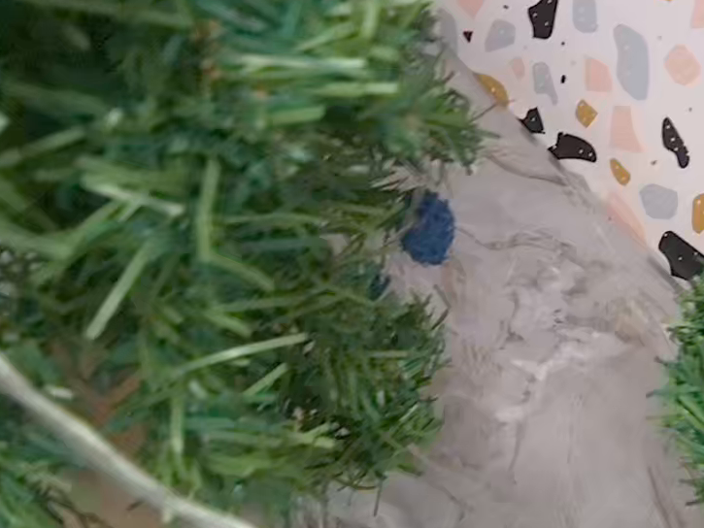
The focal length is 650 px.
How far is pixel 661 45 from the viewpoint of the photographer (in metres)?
0.531

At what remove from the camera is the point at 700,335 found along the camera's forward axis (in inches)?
8.38

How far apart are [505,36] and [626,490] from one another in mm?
439

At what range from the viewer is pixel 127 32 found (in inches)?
4.89

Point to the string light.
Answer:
[170, 506]

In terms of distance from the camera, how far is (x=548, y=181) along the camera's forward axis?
0.581 metres

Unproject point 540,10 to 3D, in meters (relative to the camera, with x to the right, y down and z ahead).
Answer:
(0.179, -0.223, 0.616)

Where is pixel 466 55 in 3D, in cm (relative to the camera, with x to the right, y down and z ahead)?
(12.4, -20.1, 69.7)

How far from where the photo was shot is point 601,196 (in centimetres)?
61.6

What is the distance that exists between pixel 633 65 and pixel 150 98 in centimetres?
53.2

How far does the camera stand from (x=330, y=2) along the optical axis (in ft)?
0.403

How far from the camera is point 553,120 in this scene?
637mm

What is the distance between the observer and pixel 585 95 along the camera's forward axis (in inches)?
23.71

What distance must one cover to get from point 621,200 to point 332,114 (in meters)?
0.537
